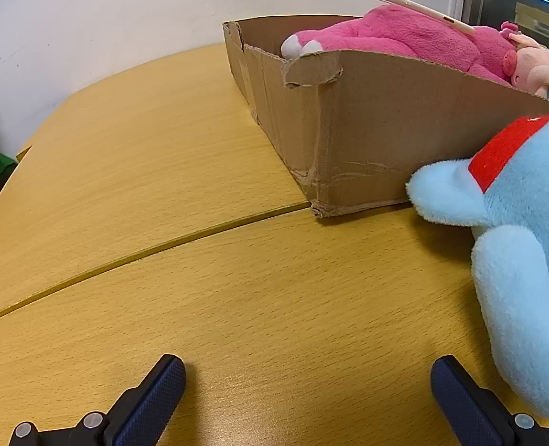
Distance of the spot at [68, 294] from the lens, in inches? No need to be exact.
5 inches.

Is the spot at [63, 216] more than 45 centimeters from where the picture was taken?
No.

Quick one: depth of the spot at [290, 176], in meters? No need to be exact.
0.19 meters.

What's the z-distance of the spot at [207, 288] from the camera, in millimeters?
130 millimeters.

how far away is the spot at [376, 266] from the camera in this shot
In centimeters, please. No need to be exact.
13 centimeters.

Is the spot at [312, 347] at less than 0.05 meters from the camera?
No.

